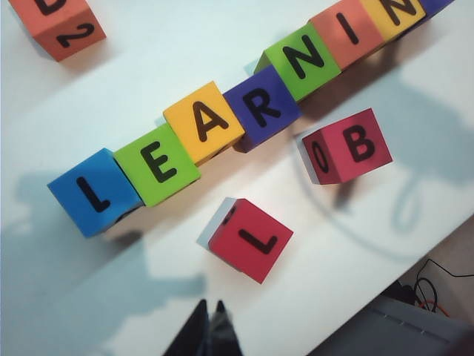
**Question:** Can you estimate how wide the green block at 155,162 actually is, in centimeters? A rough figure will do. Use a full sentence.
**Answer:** The green block at 155,162 measures 5cm across.

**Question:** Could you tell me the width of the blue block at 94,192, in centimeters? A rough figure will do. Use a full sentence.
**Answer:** The true width of the blue block at 94,192 is 5cm.

